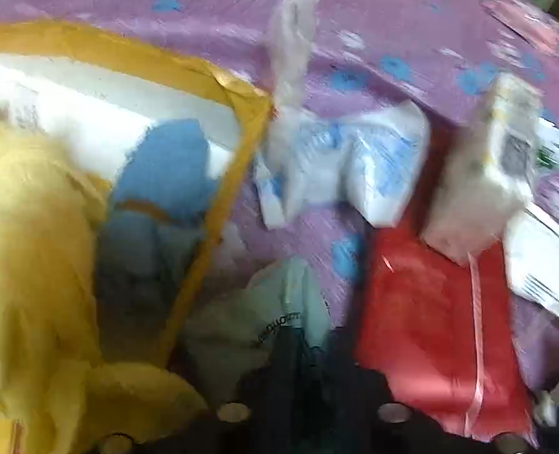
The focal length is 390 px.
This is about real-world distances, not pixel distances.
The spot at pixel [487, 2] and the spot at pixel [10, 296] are 20 inches apart.
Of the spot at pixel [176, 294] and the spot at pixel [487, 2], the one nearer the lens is the spot at pixel [176, 294].
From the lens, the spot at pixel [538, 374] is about 6 inches away.
